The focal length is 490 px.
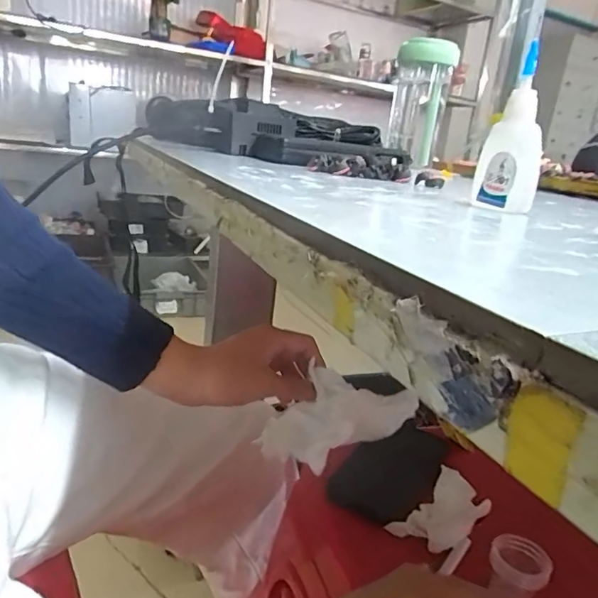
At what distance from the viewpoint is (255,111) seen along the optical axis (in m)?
0.534

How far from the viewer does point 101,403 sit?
0.409 meters

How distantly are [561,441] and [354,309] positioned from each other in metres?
0.067

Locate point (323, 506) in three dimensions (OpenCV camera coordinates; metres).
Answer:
(0.023, 0.191, 0.451)

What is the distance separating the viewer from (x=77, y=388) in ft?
1.273

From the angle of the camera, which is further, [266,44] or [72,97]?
[266,44]

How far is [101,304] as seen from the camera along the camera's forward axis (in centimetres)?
34.0

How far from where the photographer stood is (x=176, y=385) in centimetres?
38.0

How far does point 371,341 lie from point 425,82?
0.660 meters

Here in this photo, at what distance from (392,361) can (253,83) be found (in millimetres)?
2835

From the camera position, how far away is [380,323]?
0.411 feet

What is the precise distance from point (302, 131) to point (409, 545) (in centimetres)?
43.9

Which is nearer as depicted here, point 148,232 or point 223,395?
point 223,395

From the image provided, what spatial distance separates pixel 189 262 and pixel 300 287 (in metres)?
2.379

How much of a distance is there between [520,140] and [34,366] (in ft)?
1.216

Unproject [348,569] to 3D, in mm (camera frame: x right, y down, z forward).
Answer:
(39, 212, 384)

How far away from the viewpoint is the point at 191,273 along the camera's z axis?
2404 millimetres

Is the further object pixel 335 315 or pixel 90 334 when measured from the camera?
pixel 90 334

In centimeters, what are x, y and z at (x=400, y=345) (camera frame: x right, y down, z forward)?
(2.4, 1.1, 11.7)

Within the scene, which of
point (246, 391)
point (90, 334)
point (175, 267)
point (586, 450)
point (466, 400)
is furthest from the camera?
point (175, 267)

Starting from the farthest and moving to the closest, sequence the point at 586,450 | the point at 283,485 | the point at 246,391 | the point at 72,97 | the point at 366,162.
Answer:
the point at 72,97
the point at 283,485
the point at 366,162
the point at 246,391
the point at 586,450

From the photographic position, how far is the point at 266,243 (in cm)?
20.1

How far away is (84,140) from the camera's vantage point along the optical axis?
2.150 meters
